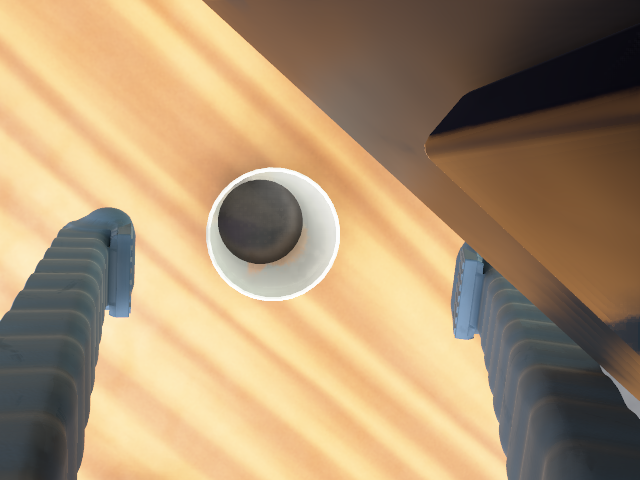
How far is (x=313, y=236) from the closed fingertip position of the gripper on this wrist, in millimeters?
85

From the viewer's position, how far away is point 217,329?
0.440 metres

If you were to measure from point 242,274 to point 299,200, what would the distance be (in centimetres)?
8.3

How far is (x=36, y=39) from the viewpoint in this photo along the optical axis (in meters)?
0.404

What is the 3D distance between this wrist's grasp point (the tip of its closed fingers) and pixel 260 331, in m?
0.156

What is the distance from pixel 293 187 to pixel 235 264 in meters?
0.063

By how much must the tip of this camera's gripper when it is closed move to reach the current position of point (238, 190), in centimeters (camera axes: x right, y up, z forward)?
(-4.7, 5.0, 12.7)

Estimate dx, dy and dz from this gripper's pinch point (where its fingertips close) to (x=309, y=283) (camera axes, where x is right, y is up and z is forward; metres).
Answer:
(0.006, -0.009, 0.017)

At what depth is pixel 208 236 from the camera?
304mm

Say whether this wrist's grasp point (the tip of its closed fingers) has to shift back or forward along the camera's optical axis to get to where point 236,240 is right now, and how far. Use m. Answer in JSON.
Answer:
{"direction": "forward", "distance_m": 0.130}

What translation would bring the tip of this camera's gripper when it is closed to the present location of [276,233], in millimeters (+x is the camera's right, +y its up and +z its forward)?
(-20, 19, 134)

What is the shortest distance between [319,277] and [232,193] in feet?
0.461

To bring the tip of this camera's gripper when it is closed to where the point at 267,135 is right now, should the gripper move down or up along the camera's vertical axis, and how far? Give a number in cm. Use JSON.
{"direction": "up", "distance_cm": 9.1}

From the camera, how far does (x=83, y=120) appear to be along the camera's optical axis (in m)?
0.413

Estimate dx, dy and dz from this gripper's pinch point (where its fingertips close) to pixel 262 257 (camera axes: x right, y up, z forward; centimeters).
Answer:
(-3.0, 0.2, 13.4)

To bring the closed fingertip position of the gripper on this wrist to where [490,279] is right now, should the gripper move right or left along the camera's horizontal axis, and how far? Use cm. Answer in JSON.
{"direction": "right", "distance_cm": 8.5}

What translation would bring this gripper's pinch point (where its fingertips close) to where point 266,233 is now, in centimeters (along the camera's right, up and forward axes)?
(-2.7, 1.9, 13.3)

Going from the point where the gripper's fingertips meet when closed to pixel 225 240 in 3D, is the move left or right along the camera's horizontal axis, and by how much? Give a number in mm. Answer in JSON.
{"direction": "left", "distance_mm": 57}

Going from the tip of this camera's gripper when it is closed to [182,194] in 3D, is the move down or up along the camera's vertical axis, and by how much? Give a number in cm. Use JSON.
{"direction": "up", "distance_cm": 4.7}

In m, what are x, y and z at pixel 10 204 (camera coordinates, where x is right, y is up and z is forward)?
(-0.214, 0.025, 0.411)
